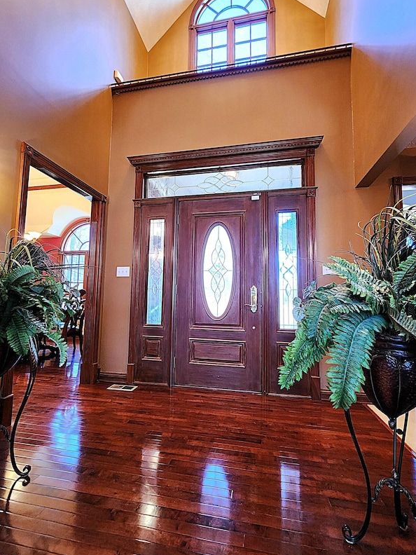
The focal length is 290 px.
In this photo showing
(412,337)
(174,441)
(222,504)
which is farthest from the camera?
(174,441)

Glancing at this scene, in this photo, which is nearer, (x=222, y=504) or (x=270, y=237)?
(x=222, y=504)

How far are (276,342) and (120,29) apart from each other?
4582 mm

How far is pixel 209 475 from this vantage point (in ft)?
5.23

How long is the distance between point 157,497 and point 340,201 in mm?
3095

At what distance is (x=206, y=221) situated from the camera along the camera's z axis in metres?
3.52

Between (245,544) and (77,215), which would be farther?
(77,215)

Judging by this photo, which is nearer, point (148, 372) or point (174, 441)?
point (174, 441)

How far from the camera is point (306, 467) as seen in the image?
1.68 m

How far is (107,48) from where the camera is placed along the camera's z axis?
3.75 metres

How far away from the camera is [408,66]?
2.02m

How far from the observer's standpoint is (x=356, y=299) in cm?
106

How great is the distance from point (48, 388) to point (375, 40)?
463cm

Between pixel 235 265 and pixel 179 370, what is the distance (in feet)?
4.51

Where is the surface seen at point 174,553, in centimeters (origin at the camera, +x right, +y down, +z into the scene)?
(-12, 103, 109)

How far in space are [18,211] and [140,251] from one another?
1427 mm

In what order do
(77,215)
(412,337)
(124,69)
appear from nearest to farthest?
(412,337) < (124,69) < (77,215)

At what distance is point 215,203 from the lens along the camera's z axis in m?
3.50

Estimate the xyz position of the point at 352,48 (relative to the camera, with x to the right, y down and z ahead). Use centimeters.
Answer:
(156, -247, 318)

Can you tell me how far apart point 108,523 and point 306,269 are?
271 cm

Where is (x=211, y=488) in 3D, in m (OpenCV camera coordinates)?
(0.02, 1.07, 1.48)

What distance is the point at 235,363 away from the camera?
327 cm

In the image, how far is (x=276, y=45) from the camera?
14.8ft
